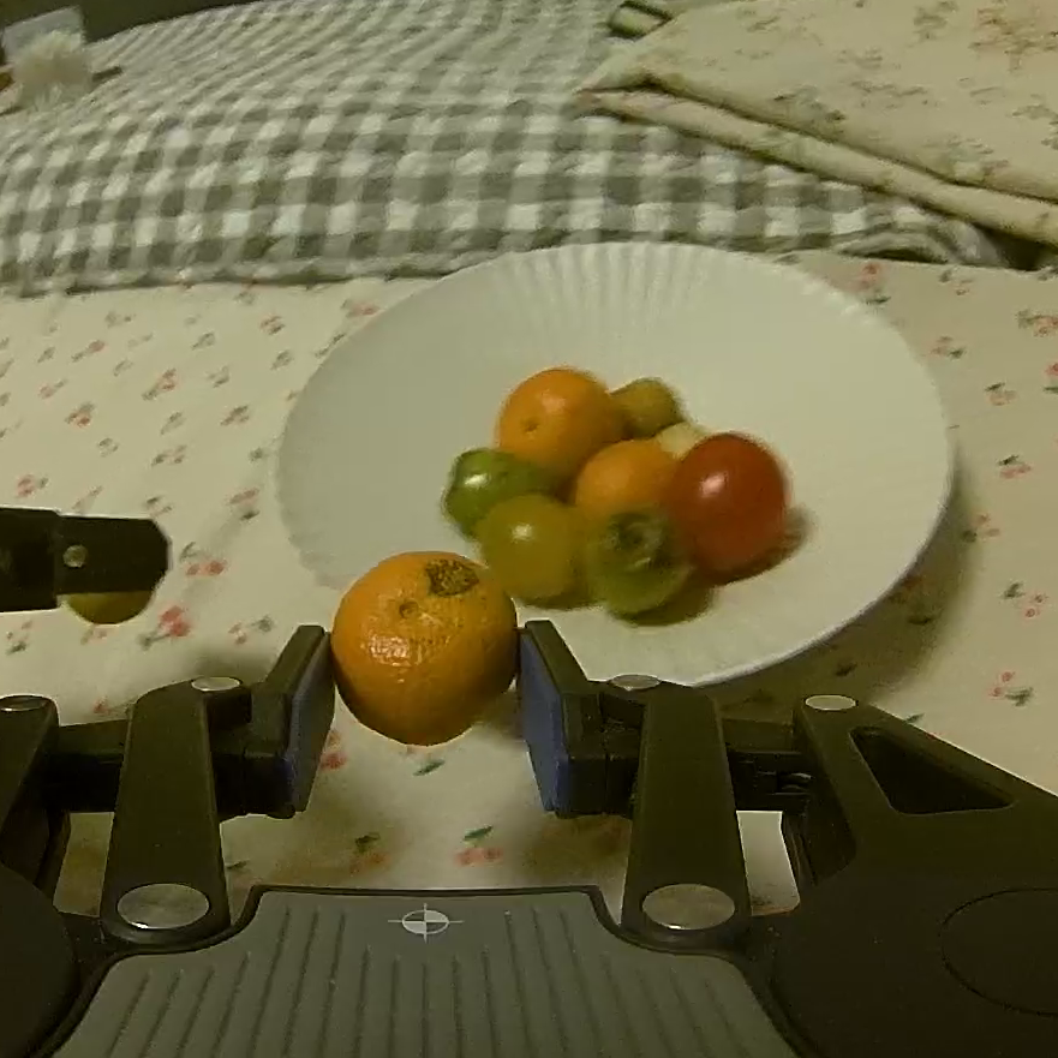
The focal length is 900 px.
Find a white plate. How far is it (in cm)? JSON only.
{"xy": [763, 350], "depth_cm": 31.1}
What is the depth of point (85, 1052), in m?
0.04
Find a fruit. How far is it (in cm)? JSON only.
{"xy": [729, 485], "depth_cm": 23.2}
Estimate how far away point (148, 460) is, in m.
0.36
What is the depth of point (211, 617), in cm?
28.9
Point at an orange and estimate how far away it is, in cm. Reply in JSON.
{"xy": [423, 631], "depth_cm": 12.6}
